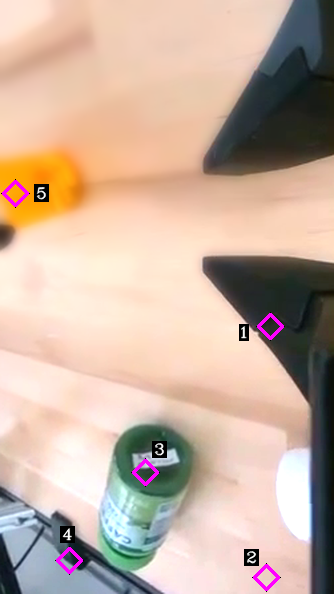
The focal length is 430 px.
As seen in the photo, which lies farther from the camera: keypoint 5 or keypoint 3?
keypoint 3

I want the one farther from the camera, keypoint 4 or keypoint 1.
keypoint 4

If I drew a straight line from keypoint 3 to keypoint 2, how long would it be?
approximately 4.1 in

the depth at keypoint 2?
approximately 11.3 in

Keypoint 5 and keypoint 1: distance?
approximately 7.3 in

